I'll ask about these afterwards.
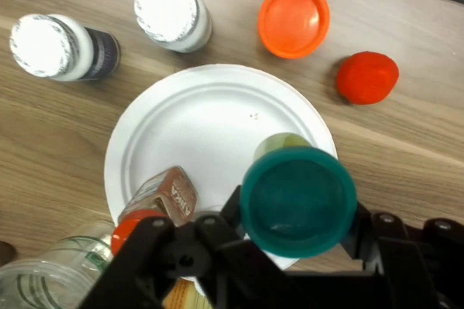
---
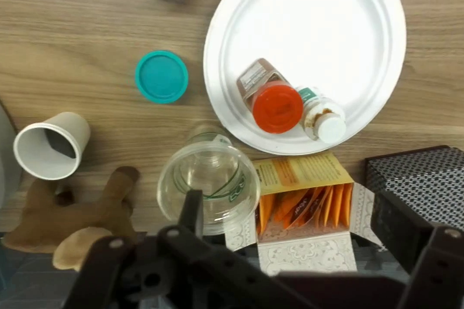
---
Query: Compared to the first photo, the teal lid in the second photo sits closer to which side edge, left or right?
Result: left
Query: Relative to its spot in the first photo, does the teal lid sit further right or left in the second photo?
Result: left
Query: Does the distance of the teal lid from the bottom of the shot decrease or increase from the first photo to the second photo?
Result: increase
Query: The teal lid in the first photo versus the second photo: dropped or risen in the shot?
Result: dropped
